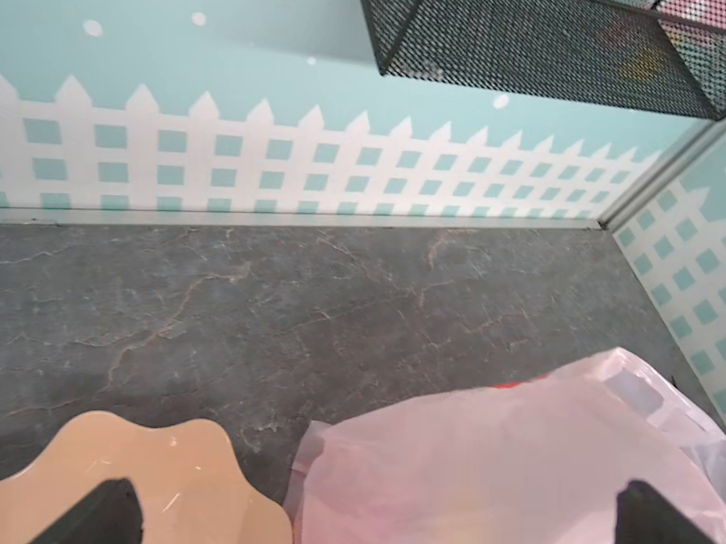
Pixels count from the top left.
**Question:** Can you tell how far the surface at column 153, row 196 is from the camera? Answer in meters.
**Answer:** It's roughly 0.586 m from the lens.

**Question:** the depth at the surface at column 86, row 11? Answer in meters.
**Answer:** Approximately 0.399 m.

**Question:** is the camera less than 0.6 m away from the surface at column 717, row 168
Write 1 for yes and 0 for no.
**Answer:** 0

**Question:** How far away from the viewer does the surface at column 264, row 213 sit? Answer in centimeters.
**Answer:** About 66.3 cm from the camera.

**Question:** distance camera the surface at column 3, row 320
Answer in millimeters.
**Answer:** Looks like 466 mm.

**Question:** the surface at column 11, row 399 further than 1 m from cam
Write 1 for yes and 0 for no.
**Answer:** 0

